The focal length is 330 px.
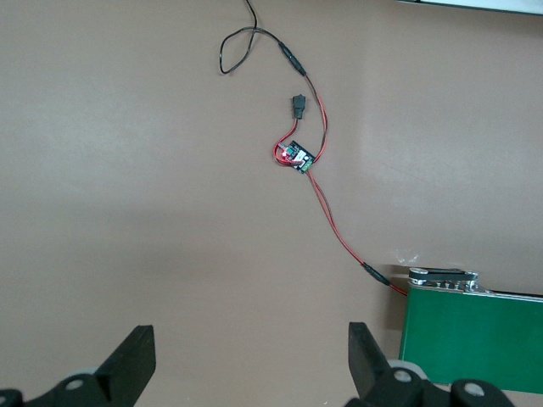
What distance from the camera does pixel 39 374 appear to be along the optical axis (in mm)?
600

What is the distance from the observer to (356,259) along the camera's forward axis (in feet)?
1.886

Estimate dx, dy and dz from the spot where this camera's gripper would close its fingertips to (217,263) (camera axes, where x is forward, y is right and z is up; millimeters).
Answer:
(415, -89, -36)

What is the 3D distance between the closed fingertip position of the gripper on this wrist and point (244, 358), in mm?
480

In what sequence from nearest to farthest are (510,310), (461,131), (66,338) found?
(510,310)
(461,131)
(66,338)

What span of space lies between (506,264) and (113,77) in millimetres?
752

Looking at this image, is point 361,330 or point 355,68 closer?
point 361,330

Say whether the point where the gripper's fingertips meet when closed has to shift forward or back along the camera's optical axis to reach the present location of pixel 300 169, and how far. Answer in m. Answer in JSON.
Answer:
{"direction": "forward", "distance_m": 0.392}

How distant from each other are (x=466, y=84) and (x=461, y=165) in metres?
0.136

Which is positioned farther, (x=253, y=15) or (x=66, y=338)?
(x=66, y=338)

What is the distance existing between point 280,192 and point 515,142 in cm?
40.8

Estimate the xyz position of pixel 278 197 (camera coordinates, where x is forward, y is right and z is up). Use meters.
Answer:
(0.568, 0.008, 0.018)

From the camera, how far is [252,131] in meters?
0.559

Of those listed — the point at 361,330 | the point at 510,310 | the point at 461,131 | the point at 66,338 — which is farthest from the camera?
the point at 66,338

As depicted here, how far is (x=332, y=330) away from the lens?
587mm

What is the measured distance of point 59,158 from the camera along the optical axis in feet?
1.860

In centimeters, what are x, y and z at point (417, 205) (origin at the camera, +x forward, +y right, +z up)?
(56.6, 24.7, 0.3)

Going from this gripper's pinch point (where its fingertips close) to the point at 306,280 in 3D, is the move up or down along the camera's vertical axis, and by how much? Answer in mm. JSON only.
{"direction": "down", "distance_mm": 66}

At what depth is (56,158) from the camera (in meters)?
0.567

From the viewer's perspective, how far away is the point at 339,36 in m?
0.543

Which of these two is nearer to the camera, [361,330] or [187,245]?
[361,330]

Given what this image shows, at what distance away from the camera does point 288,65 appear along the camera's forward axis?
54.9 cm

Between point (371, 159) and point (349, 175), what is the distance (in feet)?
0.145

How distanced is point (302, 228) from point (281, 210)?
0.048m

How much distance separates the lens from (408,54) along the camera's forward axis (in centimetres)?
54.4

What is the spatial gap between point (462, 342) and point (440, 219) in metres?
0.200

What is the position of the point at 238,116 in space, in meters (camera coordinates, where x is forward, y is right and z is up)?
(0.557, -0.060, 0.154)
